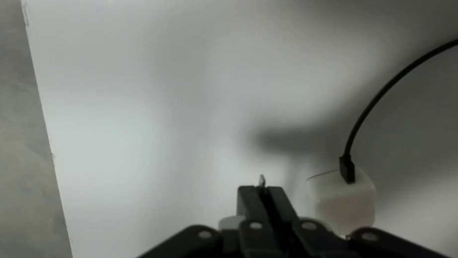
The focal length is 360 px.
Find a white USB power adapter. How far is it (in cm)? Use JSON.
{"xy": [340, 202], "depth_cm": 25.9}
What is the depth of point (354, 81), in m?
0.23
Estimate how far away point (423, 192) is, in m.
0.29
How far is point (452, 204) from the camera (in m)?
0.30
